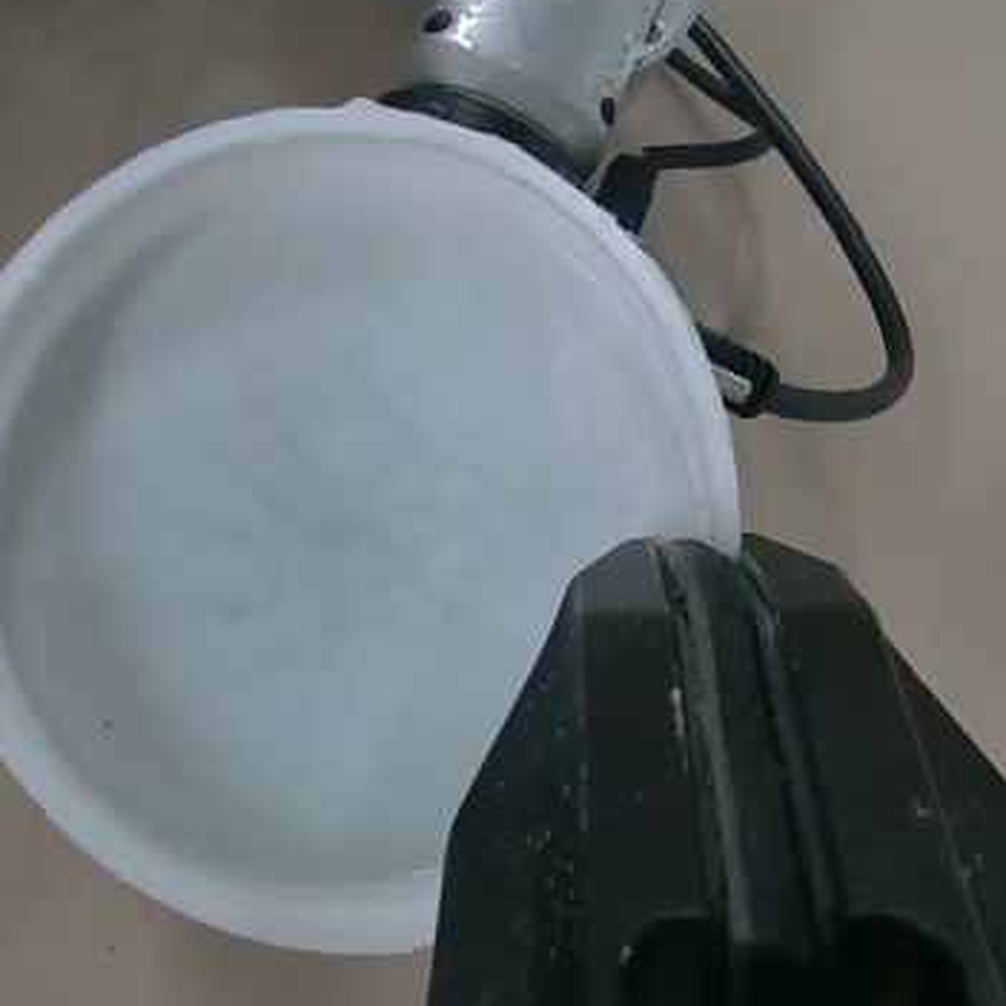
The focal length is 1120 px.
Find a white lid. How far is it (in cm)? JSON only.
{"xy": [299, 414], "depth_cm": 11.2}
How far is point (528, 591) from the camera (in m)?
0.113
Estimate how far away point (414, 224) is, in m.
0.105
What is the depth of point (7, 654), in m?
0.097
